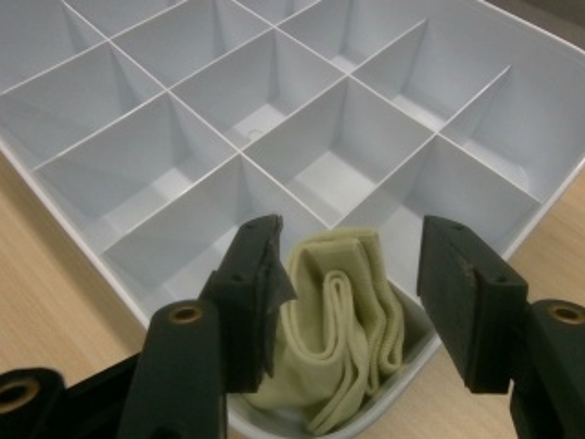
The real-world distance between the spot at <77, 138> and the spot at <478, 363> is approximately 27 centimeters.
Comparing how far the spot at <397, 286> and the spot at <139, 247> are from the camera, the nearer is the spot at <397, 286>.
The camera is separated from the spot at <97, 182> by 23 centimeters.
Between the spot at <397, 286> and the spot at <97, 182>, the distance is 17 centimeters.
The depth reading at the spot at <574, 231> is 23 centimeters.
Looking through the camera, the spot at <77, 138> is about 26 centimeters away.
